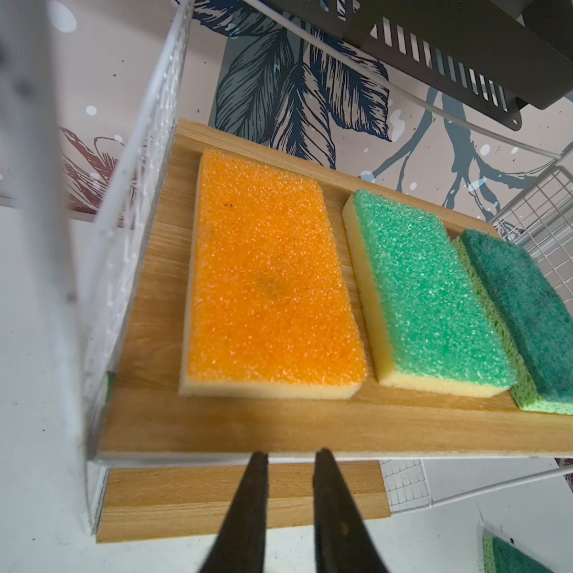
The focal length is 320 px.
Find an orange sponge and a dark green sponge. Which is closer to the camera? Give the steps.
Orange sponge: pixel (270, 331), depth ≈ 12.1 cm
Dark green sponge: pixel (570, 385), depth ≈ 17.1 cm
Depths: 12.1 < 17.1
Answer: orange sponge
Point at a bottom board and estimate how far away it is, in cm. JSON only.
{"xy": [159, 502], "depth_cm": 28.0}
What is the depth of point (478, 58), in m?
0.235
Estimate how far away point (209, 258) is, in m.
0.128
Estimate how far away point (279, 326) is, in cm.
12.4
